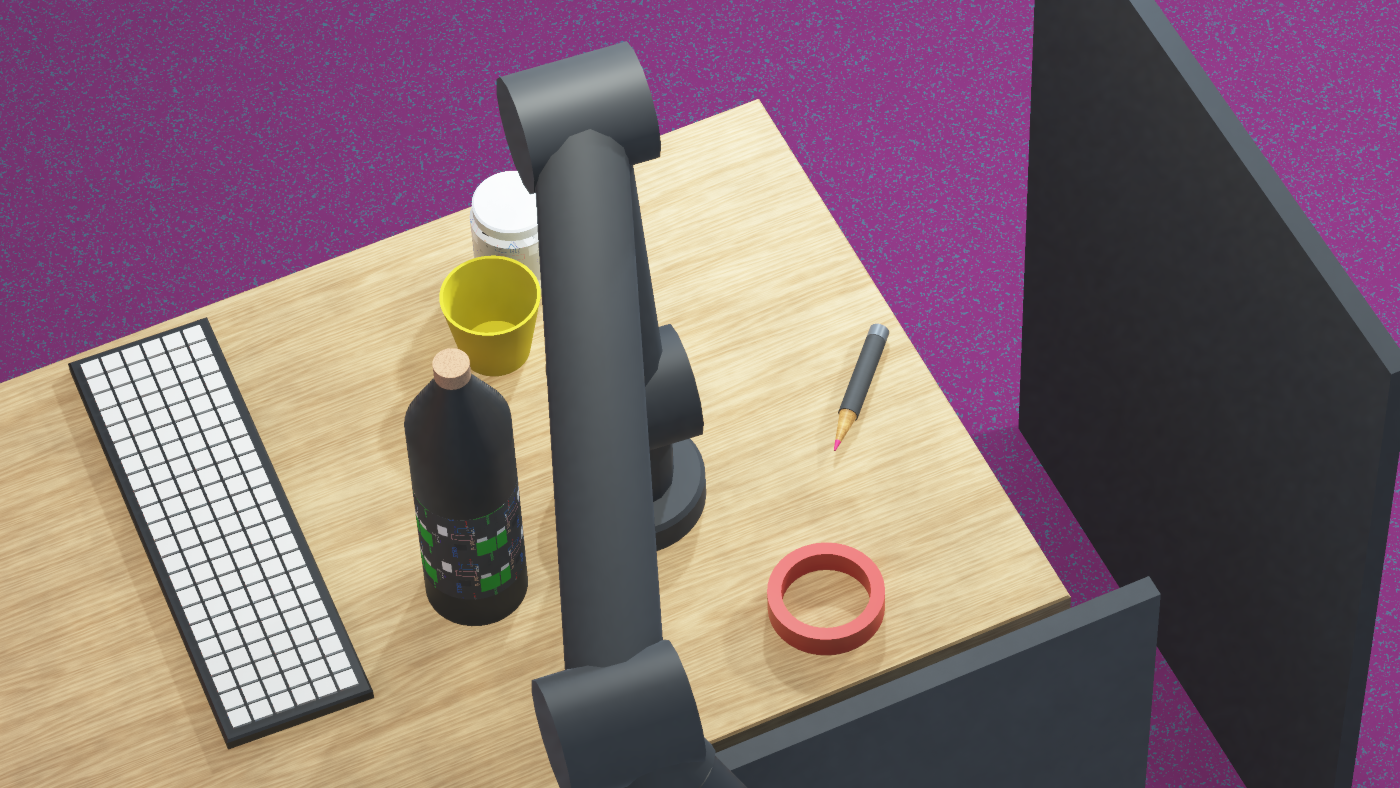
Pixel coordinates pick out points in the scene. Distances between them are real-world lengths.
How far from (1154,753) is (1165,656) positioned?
114 mm

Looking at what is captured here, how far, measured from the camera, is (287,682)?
4.087 meters

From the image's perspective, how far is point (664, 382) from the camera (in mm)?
4052

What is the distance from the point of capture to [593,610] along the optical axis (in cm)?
370.7

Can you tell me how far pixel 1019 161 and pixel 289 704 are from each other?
152.2 cm

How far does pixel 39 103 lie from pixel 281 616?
1.438 meters

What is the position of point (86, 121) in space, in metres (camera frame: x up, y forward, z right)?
(0.302, 5.399, -0.681)

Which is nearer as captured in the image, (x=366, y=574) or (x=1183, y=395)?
(x=366, y=574)

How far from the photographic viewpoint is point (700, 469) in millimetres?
4181

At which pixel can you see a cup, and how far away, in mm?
(492, 312), 4318 mm

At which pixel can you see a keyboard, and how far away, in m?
(220, 533), 4.182 m

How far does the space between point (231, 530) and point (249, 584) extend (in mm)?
59

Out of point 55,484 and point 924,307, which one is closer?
point 55,484

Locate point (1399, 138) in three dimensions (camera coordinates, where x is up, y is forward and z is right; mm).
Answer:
(280, 5328, 766)

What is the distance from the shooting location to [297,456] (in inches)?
167.17

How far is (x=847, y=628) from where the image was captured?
13.422 ft

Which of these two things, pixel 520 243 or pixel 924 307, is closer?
pixel 520 243

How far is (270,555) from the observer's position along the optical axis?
416.3 cm

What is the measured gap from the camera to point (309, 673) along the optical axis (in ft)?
13.413
